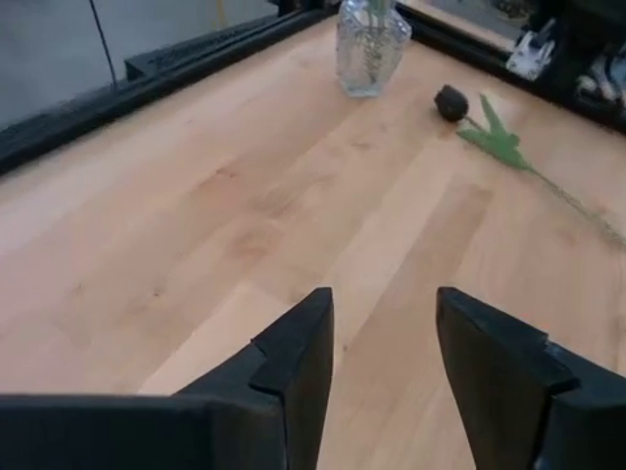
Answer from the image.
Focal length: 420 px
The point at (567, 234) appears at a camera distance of 42.5cm.
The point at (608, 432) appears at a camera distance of 4.4cm.
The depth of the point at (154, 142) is 41.1cm.
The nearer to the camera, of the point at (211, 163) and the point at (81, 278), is the point at (81, 278).
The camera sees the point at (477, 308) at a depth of 8.8cm.
